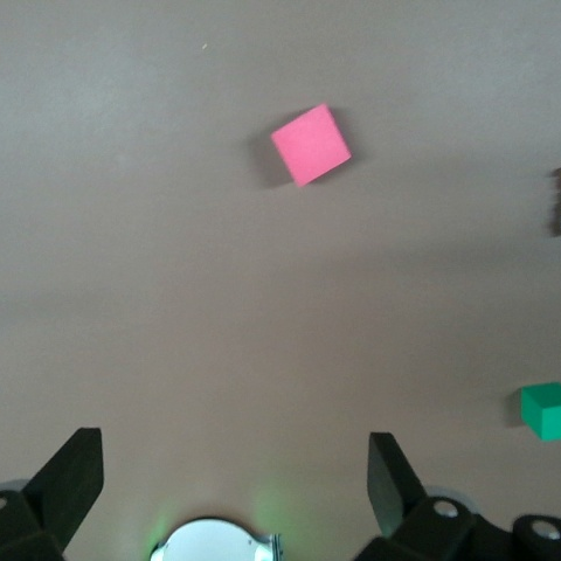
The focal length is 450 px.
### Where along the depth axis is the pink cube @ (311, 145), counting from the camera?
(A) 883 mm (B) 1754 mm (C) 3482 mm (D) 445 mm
D

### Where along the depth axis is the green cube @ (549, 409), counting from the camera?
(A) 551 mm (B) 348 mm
A

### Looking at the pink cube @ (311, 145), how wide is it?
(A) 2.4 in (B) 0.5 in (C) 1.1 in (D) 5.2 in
A

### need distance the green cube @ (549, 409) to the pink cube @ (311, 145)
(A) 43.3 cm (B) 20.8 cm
A

